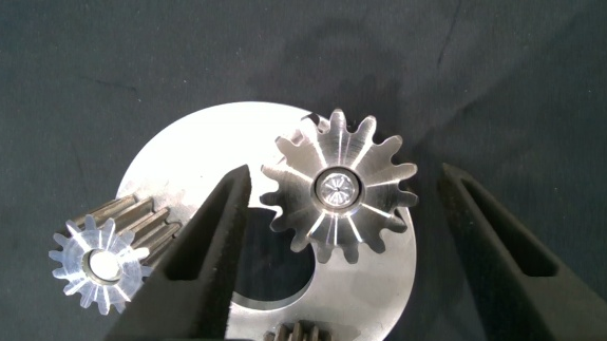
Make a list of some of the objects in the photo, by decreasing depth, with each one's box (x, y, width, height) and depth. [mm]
- silver metal gear: [49, 196, 132, 119], 131 mm
- silver metal gear: [261, 109, 157, 155], 114 mm

